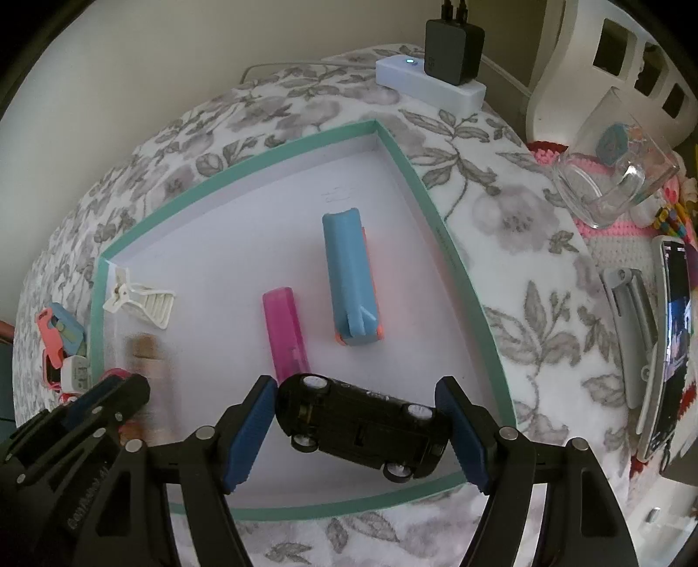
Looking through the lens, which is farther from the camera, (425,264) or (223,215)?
(223,215)

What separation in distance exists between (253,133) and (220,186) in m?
0.10

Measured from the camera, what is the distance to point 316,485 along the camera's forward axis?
0.432 feet

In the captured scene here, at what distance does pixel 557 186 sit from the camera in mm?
165

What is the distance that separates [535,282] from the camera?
0.15m

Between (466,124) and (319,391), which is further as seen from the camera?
(466,124)

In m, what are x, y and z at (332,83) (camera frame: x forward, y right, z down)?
(0.236, -0.026, -0.267)

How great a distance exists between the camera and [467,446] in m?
0.07

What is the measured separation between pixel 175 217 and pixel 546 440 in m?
0.33

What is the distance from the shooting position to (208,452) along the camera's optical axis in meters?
0.06

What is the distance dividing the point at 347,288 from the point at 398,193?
0.10m

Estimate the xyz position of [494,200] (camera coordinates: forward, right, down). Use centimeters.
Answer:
(16.7, 10.3, -7.9)

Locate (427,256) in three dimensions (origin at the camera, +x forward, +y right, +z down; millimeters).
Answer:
(159, 46, -31)

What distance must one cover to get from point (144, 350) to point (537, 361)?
11.12 inches

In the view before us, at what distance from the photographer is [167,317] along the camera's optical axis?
17.3 cm

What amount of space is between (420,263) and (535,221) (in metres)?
0.10

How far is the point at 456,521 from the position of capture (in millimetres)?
115

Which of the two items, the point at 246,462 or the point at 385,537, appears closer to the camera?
the point at 246,462

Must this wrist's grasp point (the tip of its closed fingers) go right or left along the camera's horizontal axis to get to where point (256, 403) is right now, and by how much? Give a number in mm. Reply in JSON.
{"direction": "left", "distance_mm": 35}

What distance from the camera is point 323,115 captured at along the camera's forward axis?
0.21 meters

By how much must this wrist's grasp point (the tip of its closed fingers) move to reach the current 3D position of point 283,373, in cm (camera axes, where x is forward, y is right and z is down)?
(1.4, -4.0, 0.0)

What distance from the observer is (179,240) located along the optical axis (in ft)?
0.64

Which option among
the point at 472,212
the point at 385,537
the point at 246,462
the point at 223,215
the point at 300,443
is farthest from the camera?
the point at 223,215

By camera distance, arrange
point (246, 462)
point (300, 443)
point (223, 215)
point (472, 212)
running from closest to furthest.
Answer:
1. point (246, 462)
2. point (300, 443)
3. point (472, 212)
4. point (223, 215)

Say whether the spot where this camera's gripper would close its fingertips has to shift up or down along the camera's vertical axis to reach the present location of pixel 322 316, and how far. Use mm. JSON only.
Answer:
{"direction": "up", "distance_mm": 31}

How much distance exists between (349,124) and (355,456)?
205 millimetres

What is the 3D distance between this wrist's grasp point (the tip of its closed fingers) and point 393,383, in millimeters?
25
